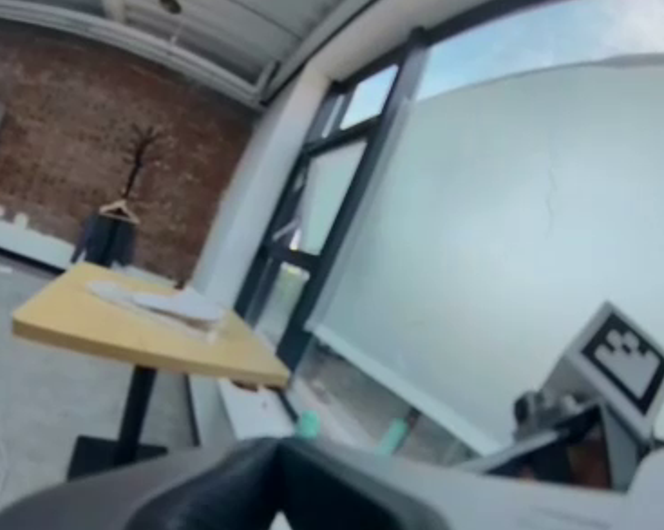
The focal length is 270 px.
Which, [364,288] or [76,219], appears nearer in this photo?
[364,288]

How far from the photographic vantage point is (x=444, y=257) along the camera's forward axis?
0.974 meters

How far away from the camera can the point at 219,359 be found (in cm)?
53.9

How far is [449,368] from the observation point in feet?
2.624

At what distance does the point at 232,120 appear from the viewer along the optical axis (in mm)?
2841

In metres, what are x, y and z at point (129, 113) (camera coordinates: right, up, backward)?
(-2.013, 1.693, -2.212)

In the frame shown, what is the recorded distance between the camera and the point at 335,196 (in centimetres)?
176.3

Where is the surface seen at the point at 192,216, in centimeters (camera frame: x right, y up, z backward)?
(-150.9, 57.8, -274.5)

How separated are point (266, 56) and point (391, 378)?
123.21 inches

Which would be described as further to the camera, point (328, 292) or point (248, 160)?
point (248, 160)

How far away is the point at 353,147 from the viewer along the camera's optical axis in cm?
172.9

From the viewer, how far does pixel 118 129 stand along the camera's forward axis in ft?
7.148

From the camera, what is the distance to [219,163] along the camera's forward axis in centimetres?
283.4

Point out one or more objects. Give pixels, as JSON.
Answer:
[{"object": "tall window", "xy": [563, 201]}]

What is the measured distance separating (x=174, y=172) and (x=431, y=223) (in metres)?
2.680

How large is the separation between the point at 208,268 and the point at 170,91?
210.4 centimetres

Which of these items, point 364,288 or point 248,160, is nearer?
point 364,288

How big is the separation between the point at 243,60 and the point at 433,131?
8.368 feet
